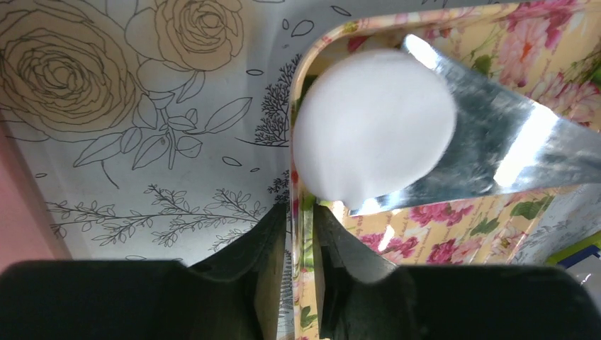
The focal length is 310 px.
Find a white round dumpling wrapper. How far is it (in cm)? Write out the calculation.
Pixel: (374, 127)
Edge pixels: (295, 163), (447, 87)
Apparent span = √((447 - 295)² + (163 - 87)²) = 170 px
Real span ≈ 5.8 cm
Depth = focal length × real span / apparent span = 310 × 5.8 / 170 = 10.6 cm
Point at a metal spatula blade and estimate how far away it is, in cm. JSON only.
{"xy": [518, 150], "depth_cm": 13.2}
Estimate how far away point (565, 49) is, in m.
0.156
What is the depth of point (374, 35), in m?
0.111
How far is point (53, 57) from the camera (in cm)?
8.3
